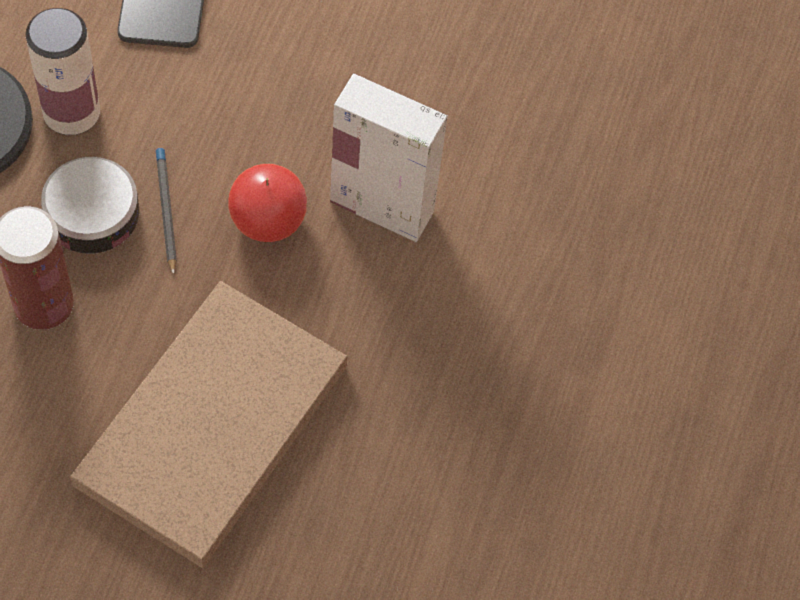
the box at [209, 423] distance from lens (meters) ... 1.56
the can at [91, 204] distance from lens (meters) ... 1.64
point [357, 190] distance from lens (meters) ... 1.65
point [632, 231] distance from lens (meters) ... 1.70
